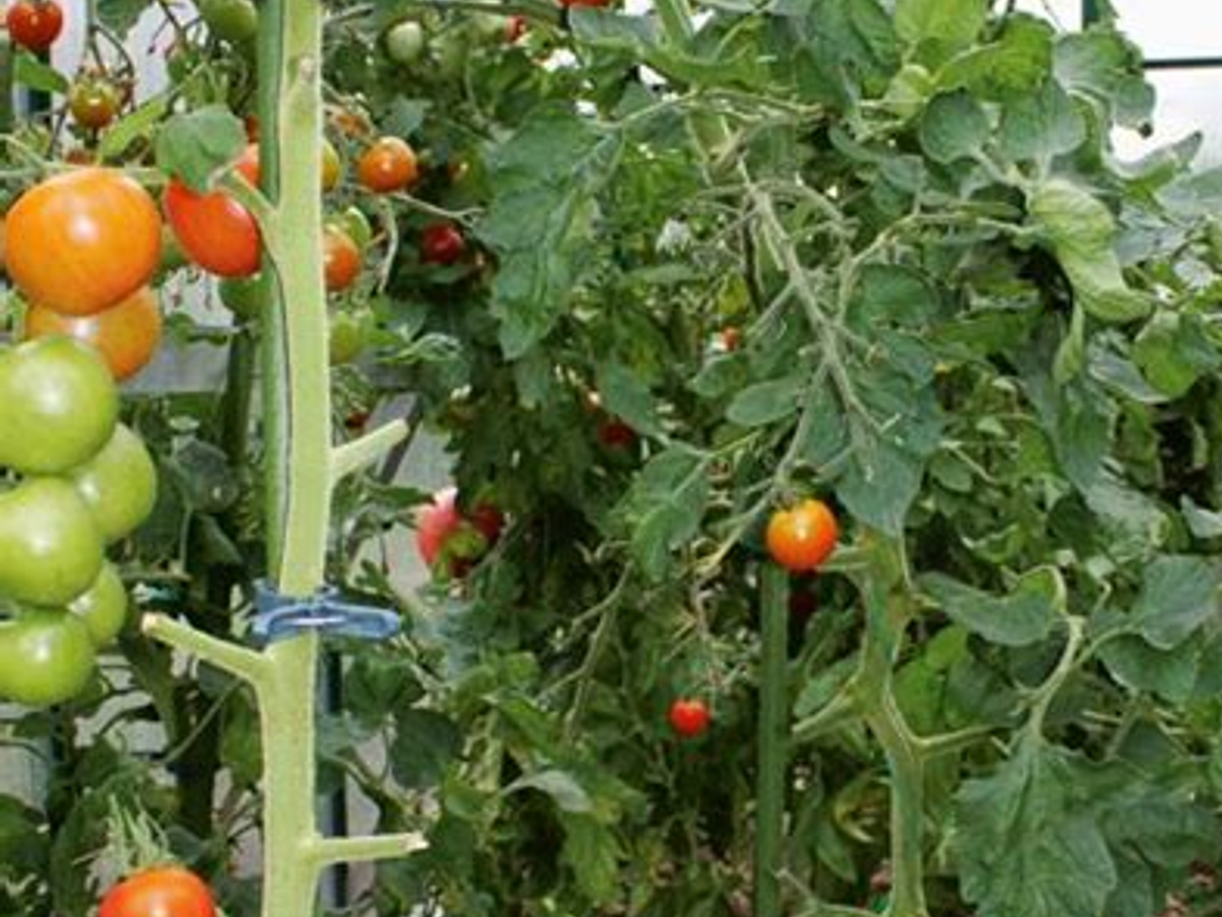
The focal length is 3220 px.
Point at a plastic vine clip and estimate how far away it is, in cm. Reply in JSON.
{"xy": [318, 617], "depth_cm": 116.0}
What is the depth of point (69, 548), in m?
1.12
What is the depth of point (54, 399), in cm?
111.5
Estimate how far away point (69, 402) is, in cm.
111.8
